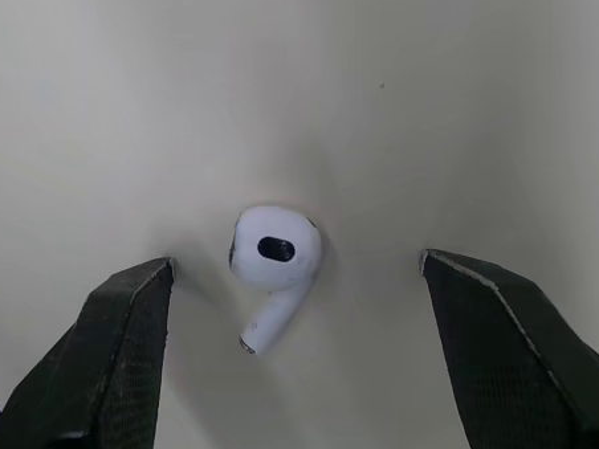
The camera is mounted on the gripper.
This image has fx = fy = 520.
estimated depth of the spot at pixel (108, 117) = 0.093 m.
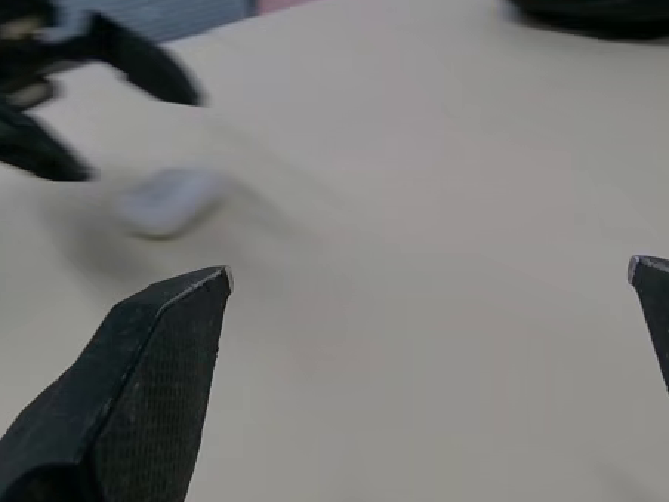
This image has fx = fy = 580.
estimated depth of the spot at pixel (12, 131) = 0.251 m.
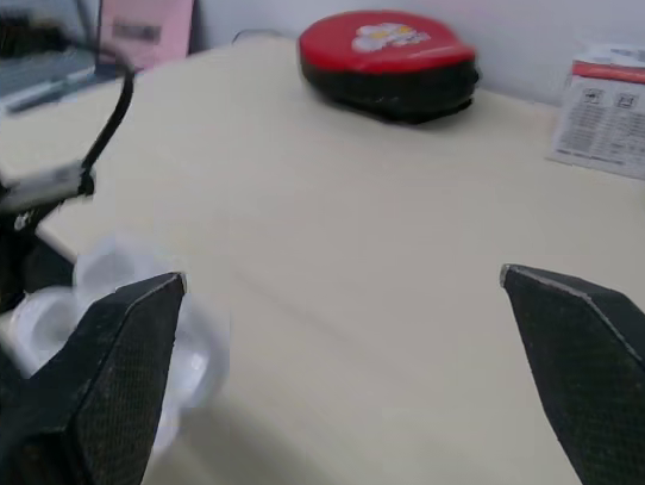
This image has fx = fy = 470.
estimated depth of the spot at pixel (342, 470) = 0.232 m.
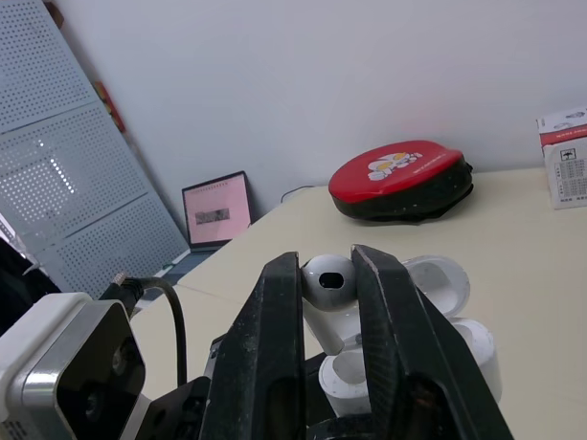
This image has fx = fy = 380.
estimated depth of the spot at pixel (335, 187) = 0.663 m.
